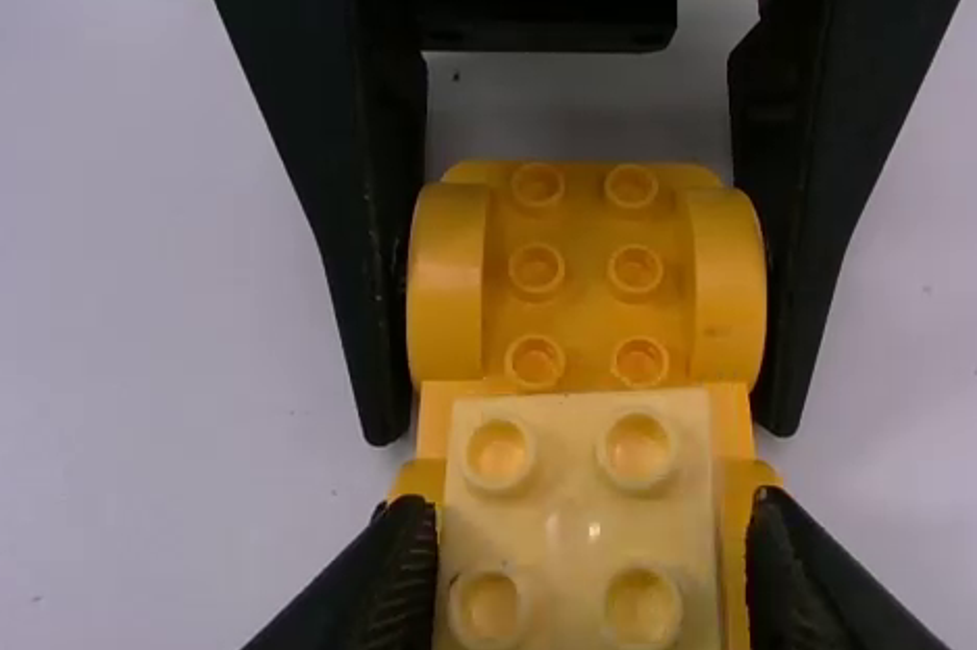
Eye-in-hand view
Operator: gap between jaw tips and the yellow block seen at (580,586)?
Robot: 0.4 inches
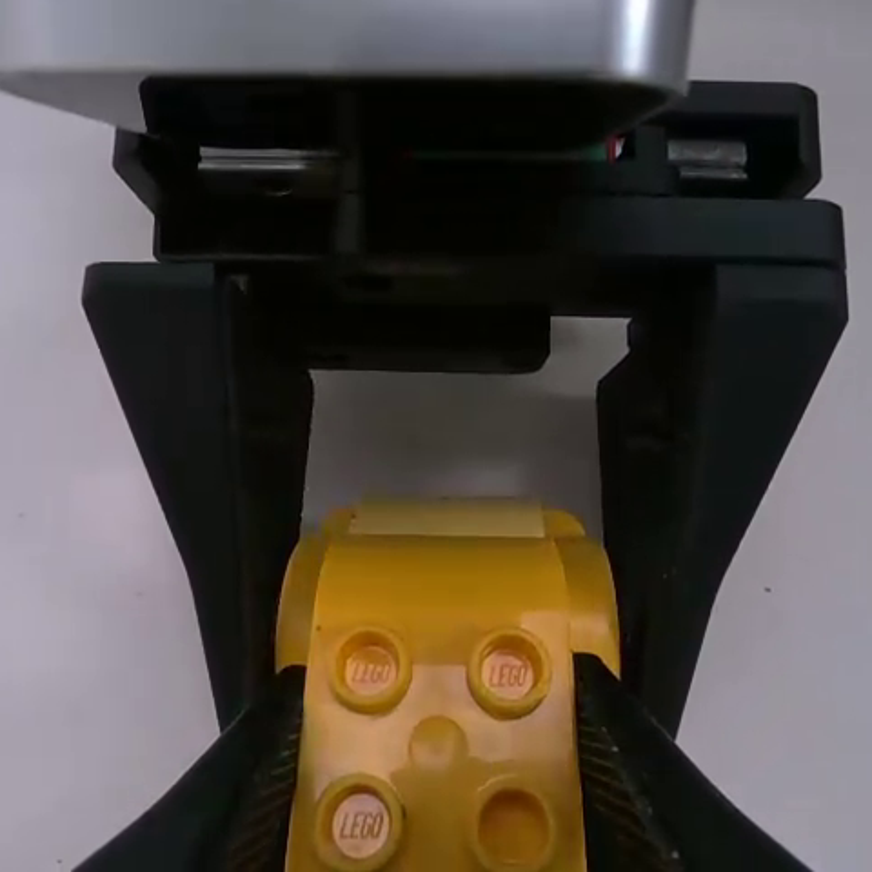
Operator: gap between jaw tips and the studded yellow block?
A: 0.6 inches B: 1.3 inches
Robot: A
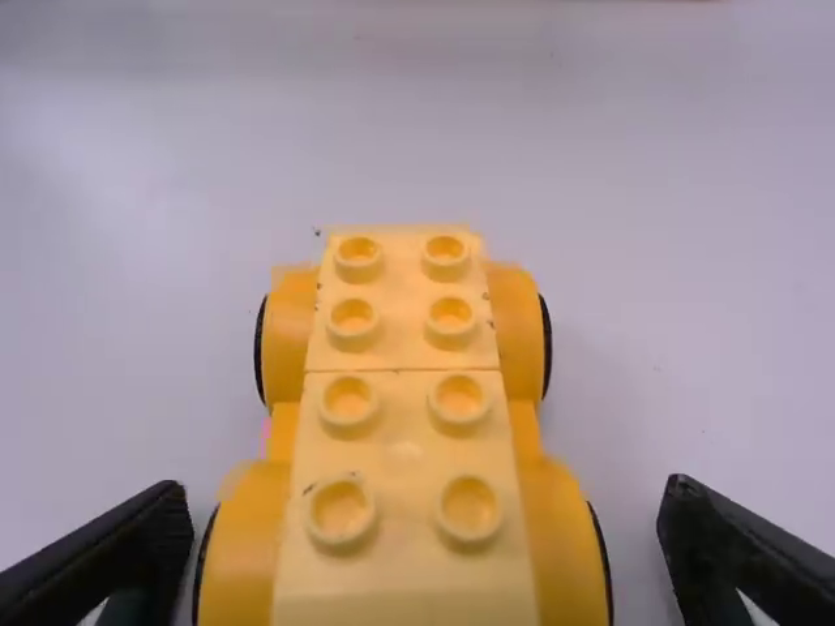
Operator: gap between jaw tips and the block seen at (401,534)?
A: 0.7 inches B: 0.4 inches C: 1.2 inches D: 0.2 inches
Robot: C
